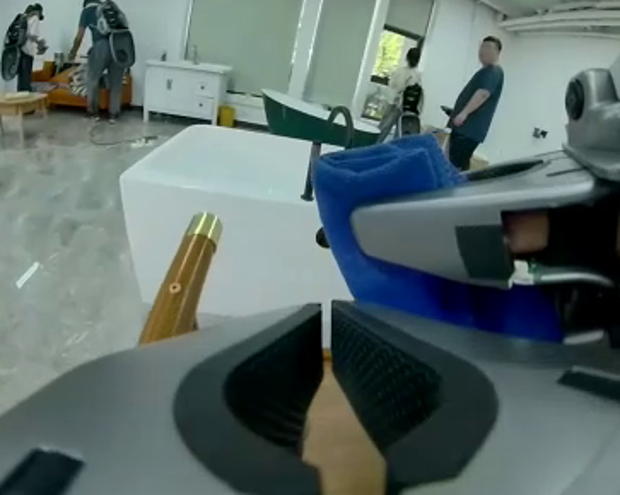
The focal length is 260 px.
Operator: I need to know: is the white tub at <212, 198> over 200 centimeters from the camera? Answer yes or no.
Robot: No.
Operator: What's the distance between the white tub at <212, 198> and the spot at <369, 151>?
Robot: Around 71 centimeters.
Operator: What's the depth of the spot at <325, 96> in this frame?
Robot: Around 332 centimeters.
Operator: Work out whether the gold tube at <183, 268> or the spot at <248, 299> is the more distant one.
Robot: The spot at <248, 299>.
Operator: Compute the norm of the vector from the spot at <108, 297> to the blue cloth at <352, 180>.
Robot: Around 127 centimeters.
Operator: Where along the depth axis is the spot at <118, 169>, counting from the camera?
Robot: Around 176 centimeters.
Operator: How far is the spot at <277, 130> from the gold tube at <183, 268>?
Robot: Around 243 centimeters.
